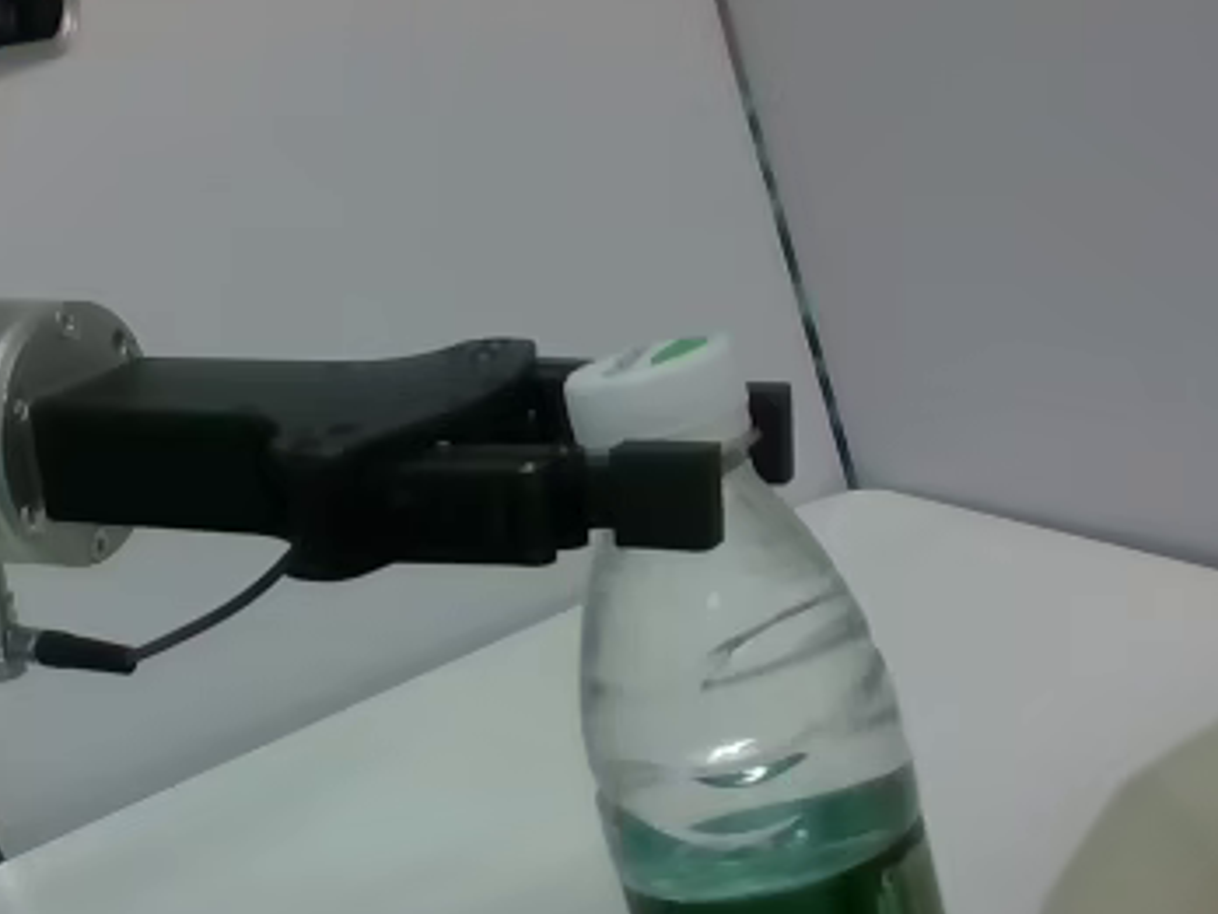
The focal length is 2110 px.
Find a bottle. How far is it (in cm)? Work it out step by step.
Pixel: (743, 723)
Opposite edges: (618, 865), (913, 791)
Span in the image = √((913 - 618)² + (865 - 791)²) = 304 px
Actual span ≈ 5.7 cm
Distance from the camera = focal length · actual span / span in the image = 2110 · 5.7 / 304 = 39.6 cm
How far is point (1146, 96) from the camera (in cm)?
64.7
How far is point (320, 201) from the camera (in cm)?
82.8
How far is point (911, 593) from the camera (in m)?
0.787
